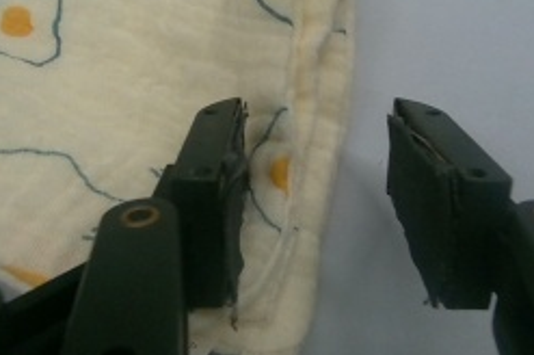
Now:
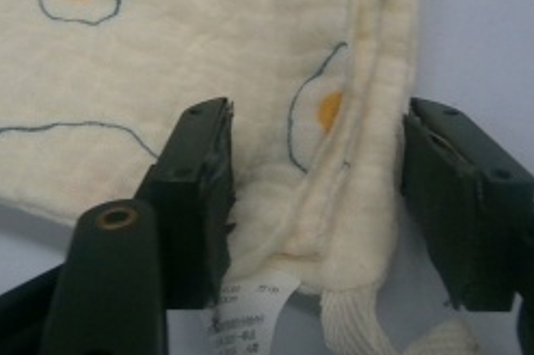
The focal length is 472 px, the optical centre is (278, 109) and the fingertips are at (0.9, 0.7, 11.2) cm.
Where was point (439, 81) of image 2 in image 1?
[366, 142]
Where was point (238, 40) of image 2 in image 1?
[181, 87]
